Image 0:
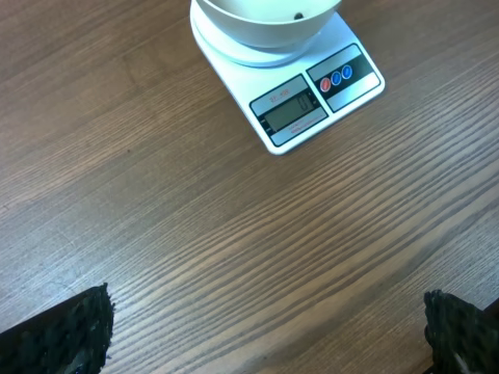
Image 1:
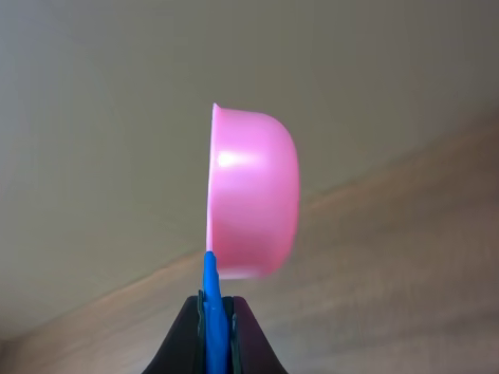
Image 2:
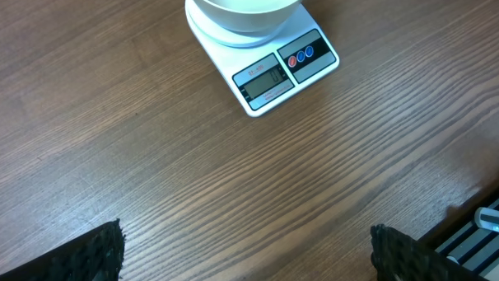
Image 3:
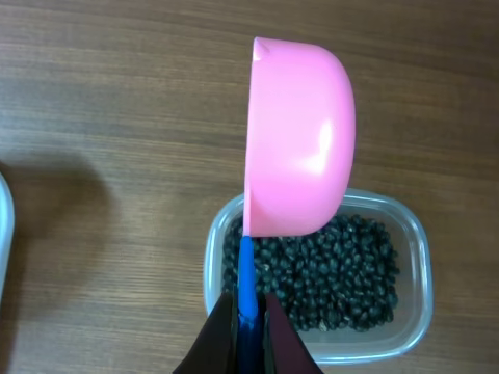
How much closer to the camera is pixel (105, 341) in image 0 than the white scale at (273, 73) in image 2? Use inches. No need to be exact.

10 inches

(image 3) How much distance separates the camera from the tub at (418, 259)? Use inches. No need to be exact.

10 inches

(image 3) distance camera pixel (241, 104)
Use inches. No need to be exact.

13 inches

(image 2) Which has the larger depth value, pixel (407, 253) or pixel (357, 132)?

pixel (357, 132)

